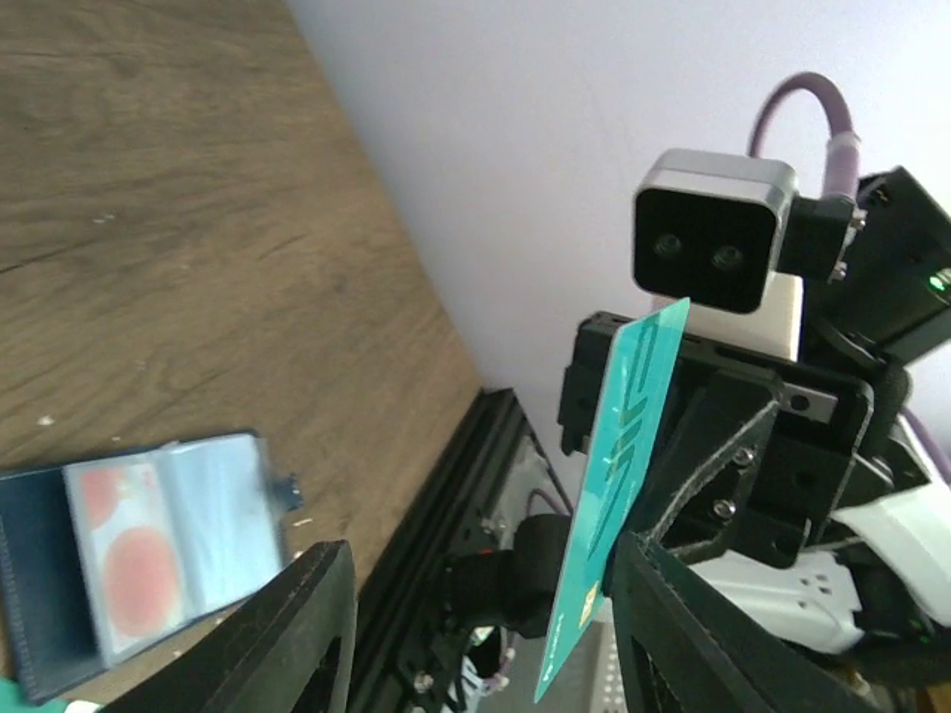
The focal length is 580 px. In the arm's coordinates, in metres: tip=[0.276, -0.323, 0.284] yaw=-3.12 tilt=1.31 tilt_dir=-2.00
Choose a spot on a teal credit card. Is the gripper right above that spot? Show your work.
Teal credit card: at (645, 345)
Going straight down, the gripper lands at: (485, 573)
Error right in the image ≈ 0.012 m
Error up in the image ≈ 0.042 m
Image right, in the arm's axes = (cos(yaw), sin(yaw)) = (cos(-3.12), sin(-3.12)) = (-1.000, -0.022)
Image up, in the arm's axes = (-sin(yaw), cos(yaw)) = (0.022, -1.000)
Move = error right × image right + error up × image up = 0.012 × (-1.000, -0.022) + 0.042 × (0.022, -1.000) = (-0.011, -0.042) m
Goal = tip + move = (0.276, -0.323) + (-0.011, -0.042) = (0.265, -0.365) m
Length of the move = √((-0.011)² + (-0.042)²) = 0.043 m
Lined up (within 0.02 m)? 0.043 ≥ 0.02, so no
